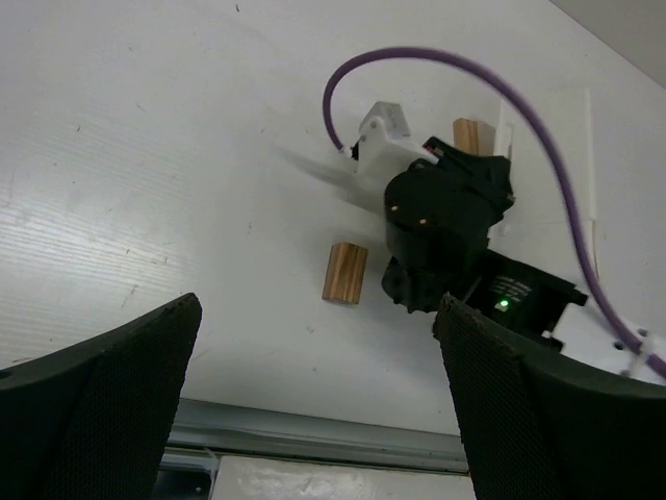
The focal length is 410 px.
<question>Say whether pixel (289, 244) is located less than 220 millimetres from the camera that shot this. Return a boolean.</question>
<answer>False</answer>
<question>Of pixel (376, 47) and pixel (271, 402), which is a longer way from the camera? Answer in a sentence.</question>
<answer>Comparing how far pixel (376, 47) and pixel (271, 402) are from the camera, the farther is pixel (376, 47).</answer>
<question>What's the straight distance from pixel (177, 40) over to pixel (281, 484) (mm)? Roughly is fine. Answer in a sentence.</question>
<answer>The vector from pixel (177, 40) to pixel (281, 484) has a length of 439 millimetres.</answer>
